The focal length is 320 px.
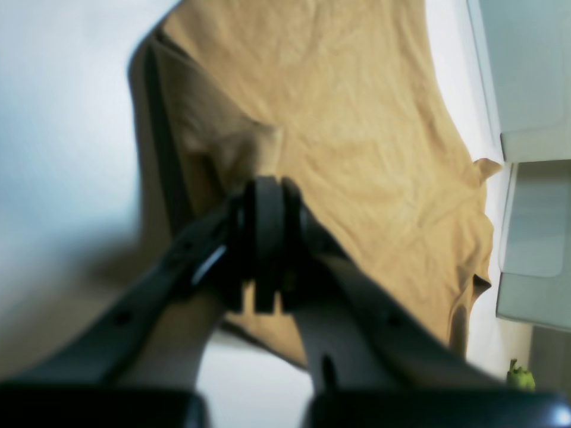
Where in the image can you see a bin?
[554,78]

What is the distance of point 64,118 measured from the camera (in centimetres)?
11.2

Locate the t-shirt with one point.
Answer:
(346, 119)

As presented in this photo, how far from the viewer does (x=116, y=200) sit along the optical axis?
126mm

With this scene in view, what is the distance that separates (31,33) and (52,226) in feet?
0.222

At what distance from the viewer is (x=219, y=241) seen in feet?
0.292

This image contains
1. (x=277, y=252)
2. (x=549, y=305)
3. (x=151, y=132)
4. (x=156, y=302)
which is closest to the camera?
(x=156, y=302)

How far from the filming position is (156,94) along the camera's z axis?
13.4 cm

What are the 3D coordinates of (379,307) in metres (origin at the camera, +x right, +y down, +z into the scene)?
(0.019, 0.019, 0.069)

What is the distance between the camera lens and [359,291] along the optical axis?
73mm

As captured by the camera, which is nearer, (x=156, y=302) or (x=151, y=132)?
(x=156, y=302)

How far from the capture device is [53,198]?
109 millimetres

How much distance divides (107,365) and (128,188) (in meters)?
0.094

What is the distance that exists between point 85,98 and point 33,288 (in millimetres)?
72

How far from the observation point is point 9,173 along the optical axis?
0.327 feet

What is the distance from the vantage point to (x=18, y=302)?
102mm

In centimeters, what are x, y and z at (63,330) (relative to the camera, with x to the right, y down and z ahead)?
(-8.2, 4.3, 11.2)

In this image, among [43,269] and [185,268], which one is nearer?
[185,268]

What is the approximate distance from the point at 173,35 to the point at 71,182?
0.079m
